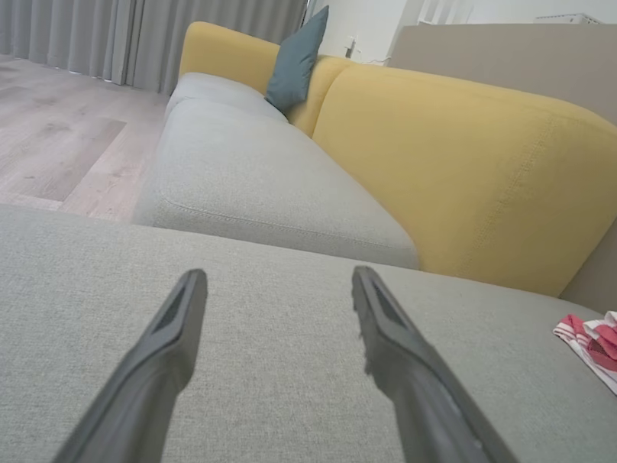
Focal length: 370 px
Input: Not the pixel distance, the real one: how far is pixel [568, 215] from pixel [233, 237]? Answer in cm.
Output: 62.6 cm.
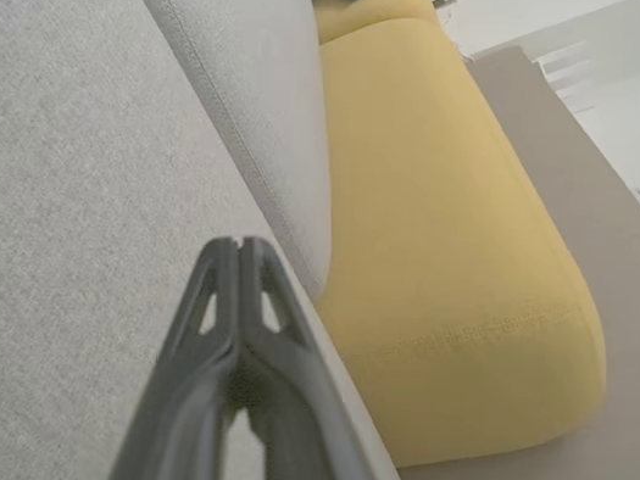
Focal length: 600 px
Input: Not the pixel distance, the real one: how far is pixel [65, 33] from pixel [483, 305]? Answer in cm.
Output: 68.6 cm.
